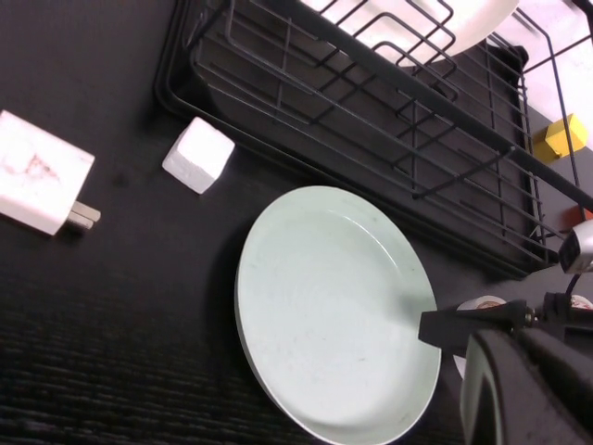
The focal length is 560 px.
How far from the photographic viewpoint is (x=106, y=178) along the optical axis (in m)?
0.367

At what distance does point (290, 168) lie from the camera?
459 millimetres

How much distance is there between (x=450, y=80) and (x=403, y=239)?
0.835ft

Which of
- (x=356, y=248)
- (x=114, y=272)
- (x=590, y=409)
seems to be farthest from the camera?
(x=356, y=248)

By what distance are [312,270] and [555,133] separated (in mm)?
497

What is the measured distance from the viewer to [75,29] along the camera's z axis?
398mm

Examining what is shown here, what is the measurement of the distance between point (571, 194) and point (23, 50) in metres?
0.433

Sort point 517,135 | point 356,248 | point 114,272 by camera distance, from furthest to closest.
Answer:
point 517,135 → point 356,248 → point 114,272

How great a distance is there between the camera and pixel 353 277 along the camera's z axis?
45.3 cm

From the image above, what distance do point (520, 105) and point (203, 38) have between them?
1.469 ft

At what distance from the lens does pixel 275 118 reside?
444 mm

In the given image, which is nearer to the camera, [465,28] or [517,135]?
[465,28]

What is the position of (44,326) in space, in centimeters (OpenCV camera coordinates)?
(-13.8, 5.4, 31.2)

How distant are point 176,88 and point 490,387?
365mm

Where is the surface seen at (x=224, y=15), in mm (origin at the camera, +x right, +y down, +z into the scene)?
(-57, -176, 461)

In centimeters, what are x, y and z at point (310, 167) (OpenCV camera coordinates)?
(1.4, -5.2, 46.0)

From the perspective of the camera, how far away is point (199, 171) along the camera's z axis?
1.270 ft

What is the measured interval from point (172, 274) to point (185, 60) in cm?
15.8

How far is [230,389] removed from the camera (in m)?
0.362

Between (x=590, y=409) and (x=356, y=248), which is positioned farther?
(x=356, y=248)

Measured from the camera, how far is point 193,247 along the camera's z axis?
38.4 cm

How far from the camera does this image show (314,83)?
19.74 inches

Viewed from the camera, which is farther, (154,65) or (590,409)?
(154,65)
